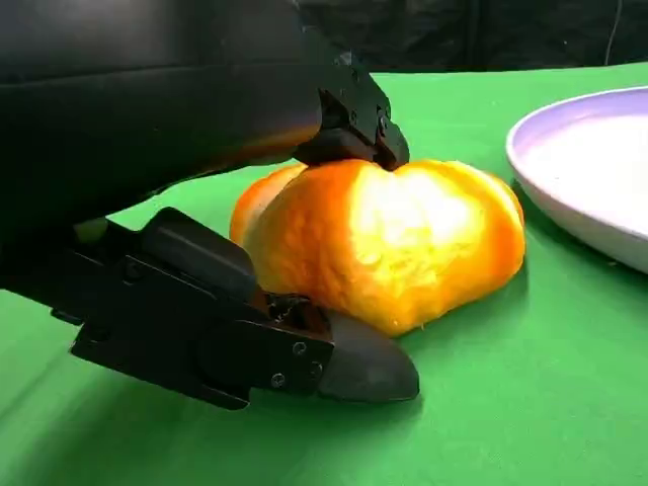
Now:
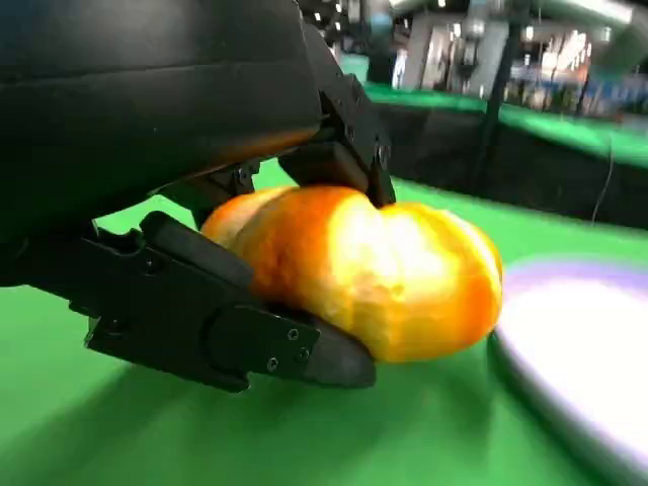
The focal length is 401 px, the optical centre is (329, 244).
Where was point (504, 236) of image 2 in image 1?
[512, 100]
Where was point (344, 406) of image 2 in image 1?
hidden
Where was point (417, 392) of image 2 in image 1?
hidden
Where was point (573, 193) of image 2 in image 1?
[582, 41]
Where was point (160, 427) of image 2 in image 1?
hidden
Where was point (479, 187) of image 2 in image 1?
[478, 61]
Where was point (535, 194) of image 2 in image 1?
[539, 53]
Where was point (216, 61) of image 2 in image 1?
on the gripper
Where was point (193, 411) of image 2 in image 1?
hidden
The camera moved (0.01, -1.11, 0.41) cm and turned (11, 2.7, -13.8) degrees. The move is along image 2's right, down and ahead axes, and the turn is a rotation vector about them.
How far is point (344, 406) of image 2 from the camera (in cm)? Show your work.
Same point in image 1: hidden, so can't triangulate
Estimated depth ≈ 14.3 cm
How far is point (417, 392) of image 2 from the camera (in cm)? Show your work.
Same point in image 1: hidden, so can't triangulate
Estimated depth ≈ 15.5 cm
